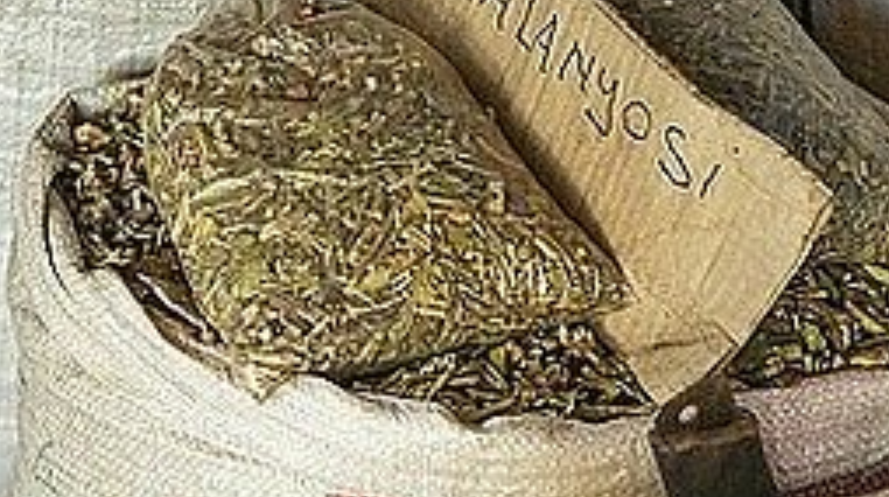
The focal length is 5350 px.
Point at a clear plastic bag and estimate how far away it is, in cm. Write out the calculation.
Position in the image: (351, 197)
Edge pixels: (152, 78), (589, 316)
Size in the image = sqrt((589 - 152)**2 + (316 - 78)**2) = 498 px
Real size ~ 24.2 cm
Depth = focal length * real size / size in the image = 5350 * 24.2 / 498 = 260.0 cm
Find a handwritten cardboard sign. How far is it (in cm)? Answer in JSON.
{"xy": [600, 124], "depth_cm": 267.0}
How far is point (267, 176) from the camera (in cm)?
259.5
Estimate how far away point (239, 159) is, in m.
2.610
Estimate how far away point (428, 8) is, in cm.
279.4
